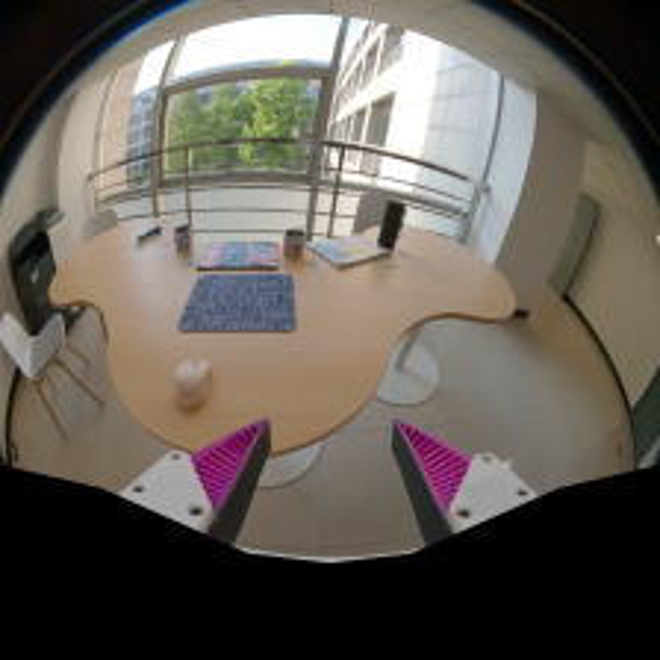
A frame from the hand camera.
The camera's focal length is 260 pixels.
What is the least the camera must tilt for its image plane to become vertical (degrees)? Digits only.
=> 42
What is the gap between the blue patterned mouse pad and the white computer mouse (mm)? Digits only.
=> 126
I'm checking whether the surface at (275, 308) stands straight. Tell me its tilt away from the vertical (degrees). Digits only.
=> 89
